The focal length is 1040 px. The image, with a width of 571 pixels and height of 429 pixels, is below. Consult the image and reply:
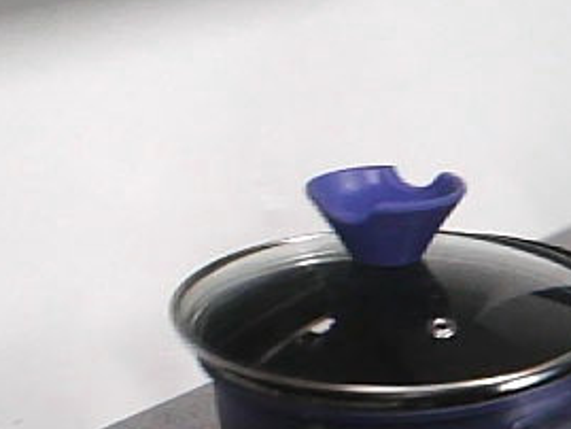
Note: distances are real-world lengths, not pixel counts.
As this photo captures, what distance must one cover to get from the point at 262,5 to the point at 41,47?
15.2 centimetres

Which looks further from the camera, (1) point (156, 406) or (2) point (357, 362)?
(1) point (156, 406)

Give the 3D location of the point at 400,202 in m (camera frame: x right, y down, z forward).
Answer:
(0.044, -0.005, 0.403)

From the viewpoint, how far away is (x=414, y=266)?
0.420 metres

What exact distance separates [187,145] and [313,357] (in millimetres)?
329

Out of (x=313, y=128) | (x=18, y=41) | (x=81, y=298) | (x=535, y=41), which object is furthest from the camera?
(x=535, y=41)

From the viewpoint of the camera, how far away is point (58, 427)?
643 mm

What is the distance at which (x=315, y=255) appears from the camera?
445mm

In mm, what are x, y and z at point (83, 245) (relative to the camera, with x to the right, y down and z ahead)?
(-124, 19, 635)

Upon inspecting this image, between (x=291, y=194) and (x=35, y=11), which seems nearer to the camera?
(x=35, y=11)

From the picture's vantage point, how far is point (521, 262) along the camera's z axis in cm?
42.3

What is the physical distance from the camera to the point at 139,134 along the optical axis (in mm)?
642

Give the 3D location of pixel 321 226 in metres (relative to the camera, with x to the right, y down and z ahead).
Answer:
(0.026, 0.008, 0.738)

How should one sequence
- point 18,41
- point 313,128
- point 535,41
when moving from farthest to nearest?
point 535,41
point 313,128
point 18,41

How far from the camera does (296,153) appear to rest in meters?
0.710

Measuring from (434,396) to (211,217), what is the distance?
0.376m

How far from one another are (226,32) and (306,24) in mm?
63

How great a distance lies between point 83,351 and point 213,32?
216mm

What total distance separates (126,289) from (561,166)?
15.52 inches

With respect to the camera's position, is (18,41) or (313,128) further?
(313,128)

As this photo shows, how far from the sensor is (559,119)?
33.44 inches

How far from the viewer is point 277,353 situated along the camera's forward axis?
36.3cm

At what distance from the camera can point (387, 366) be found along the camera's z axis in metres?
0.341
